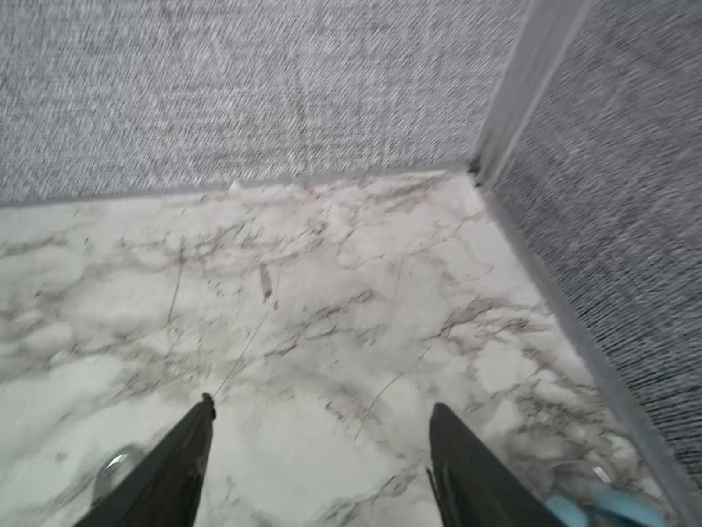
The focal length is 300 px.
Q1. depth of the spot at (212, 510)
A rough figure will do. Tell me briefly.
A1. Its depth is about 21 cm.

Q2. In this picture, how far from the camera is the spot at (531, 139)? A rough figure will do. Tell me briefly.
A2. 41 cm.

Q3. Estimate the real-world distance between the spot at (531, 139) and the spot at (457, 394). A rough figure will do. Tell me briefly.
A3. Roughly 33 cm in a straight line.

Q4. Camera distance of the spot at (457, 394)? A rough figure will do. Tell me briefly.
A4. I'd estimate 27 cm.

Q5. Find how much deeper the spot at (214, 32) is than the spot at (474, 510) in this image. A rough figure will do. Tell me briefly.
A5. Estimated 22 cm.

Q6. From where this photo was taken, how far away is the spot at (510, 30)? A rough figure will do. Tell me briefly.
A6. Close to 36 cm.

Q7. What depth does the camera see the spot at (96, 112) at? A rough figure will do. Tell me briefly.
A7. The depth is 32 cm.

